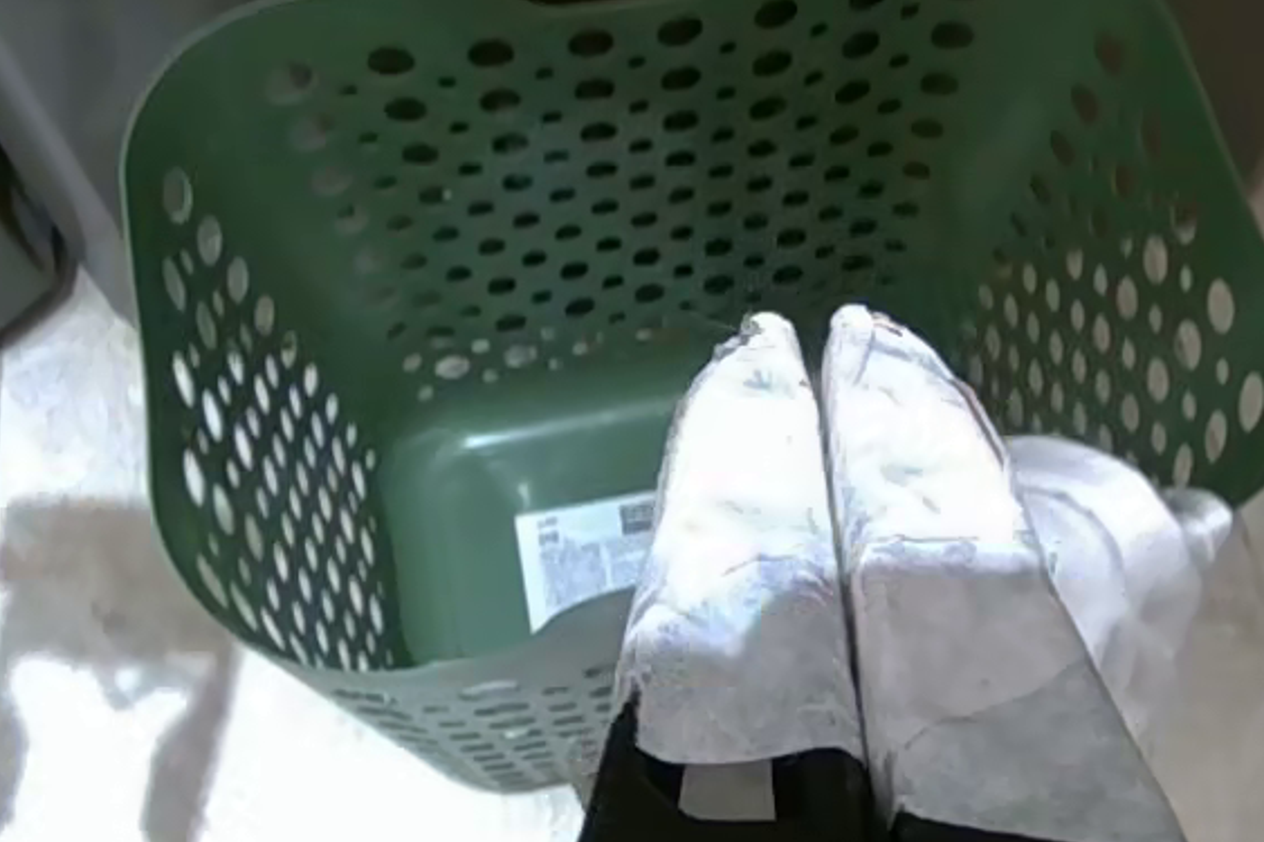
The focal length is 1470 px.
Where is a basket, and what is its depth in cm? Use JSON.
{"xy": [474, 189], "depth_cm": 64.6}
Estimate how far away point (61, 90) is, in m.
0.609
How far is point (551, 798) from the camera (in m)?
0.712
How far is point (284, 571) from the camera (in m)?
0.563
